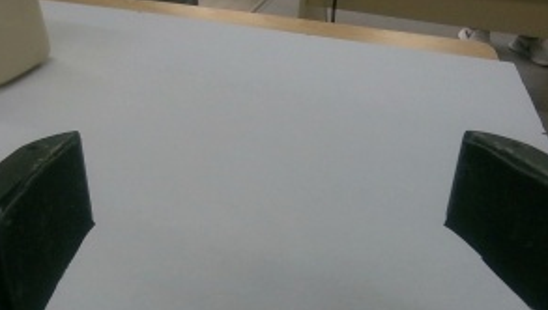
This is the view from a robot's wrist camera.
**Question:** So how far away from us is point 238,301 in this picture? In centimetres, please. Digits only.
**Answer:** 18.3

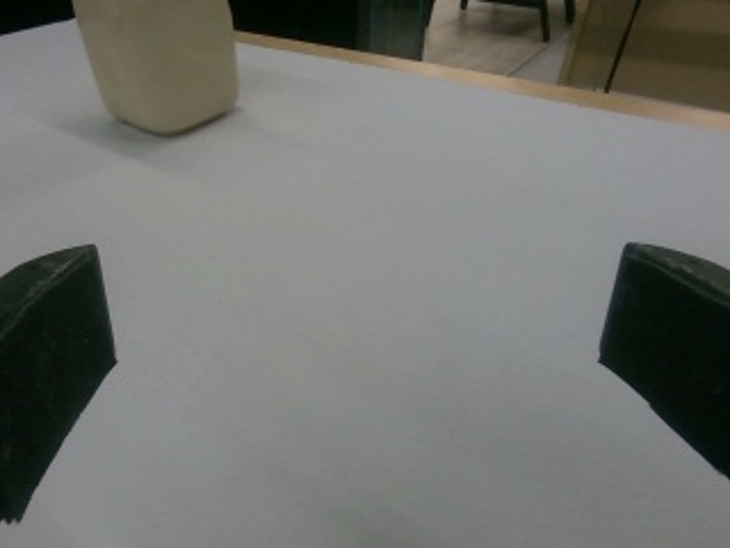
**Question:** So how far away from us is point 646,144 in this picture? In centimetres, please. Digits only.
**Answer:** 33.1

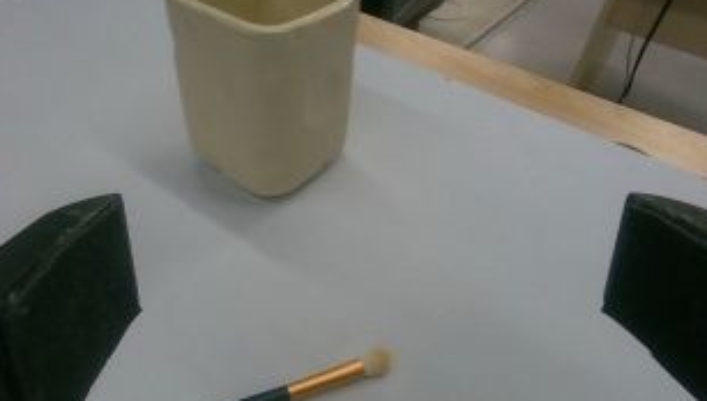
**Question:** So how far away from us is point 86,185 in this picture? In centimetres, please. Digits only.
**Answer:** 29.7

